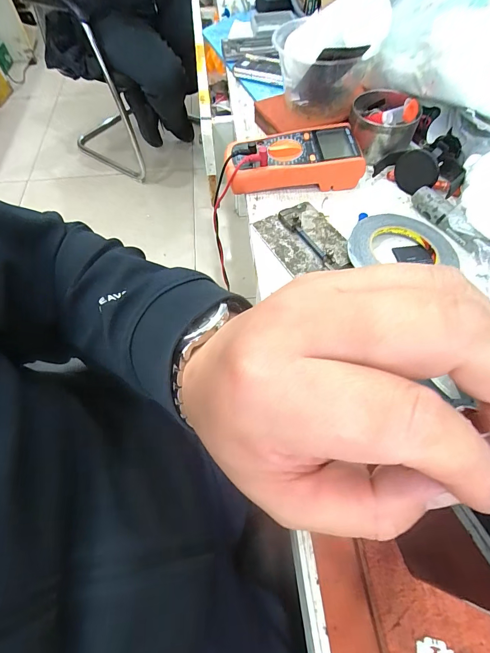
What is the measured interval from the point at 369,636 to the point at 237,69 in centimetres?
81.1

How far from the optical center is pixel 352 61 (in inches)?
17.55

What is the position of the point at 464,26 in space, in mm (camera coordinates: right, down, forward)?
(247, -337, 384)

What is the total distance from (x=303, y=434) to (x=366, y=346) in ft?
0.100

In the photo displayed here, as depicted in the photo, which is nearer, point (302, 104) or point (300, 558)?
point (300, 558)

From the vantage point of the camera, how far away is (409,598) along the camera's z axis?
0.735 ft

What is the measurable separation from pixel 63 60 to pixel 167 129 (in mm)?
506

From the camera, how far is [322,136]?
475 millimetres

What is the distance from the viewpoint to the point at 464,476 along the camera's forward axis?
9.2 cm

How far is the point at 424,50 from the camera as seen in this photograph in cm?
42.6

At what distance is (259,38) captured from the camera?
651mm

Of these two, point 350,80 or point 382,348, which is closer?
point 382,348

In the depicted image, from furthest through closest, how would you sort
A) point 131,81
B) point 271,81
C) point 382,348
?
point 131,81 → point 271,81 → point 382,348

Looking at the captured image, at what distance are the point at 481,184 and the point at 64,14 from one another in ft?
5.409

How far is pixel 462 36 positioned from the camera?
1.288ft

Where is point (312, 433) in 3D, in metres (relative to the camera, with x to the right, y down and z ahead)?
(0.018, 0.029, 0.092)

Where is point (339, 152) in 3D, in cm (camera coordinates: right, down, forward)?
(12.9, -23.8, 46.5)

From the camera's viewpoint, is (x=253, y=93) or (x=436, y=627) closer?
(x=436, y=627)

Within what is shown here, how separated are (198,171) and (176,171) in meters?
0.116

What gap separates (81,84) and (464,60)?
6.573 feet

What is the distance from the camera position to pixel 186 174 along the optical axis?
1.746 meters

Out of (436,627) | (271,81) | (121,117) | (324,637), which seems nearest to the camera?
(436,627)

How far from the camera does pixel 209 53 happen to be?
2.552 feet
